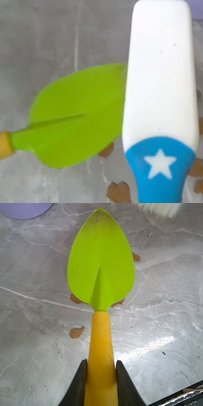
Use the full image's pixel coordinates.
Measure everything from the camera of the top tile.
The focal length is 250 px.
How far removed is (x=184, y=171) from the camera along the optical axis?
0.307 ft

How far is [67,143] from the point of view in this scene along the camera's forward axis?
0.606ft

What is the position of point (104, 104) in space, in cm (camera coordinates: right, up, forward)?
(0.4, -0.2, 19.4)

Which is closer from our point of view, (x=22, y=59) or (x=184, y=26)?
(x=184, y=26)

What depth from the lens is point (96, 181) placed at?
0.29 m

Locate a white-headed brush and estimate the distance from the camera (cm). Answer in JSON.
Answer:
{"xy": [160, 71], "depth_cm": 11.8}

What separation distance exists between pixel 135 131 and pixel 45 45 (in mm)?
343

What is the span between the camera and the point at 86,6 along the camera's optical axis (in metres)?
0.43

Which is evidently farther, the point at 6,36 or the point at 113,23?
the point at 6,36

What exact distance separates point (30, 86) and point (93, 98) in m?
0.22

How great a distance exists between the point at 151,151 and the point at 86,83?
0.12 metres

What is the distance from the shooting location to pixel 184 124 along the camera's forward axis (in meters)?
0.10

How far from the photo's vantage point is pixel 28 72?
40.8cm

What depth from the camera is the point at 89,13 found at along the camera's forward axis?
41.7 centimetres

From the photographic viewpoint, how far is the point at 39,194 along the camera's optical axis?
0.32m

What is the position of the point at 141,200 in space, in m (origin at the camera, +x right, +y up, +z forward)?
(0.015, -0.033, 0.089)

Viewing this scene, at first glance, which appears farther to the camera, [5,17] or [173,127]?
[5,17]

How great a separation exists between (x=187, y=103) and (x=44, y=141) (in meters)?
0.11
